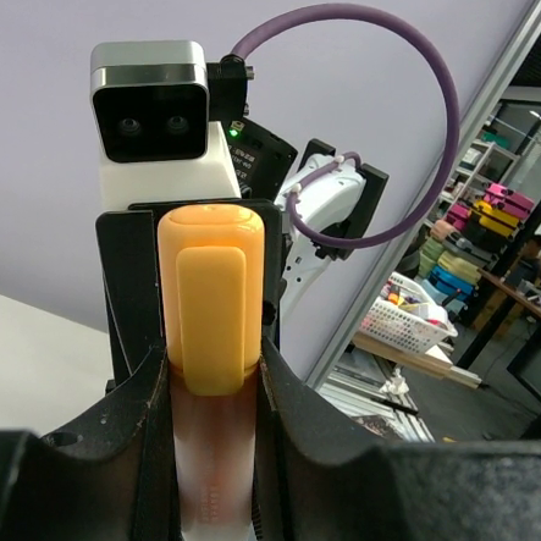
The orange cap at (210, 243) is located 5.1 cm from the end effector's fingertips.
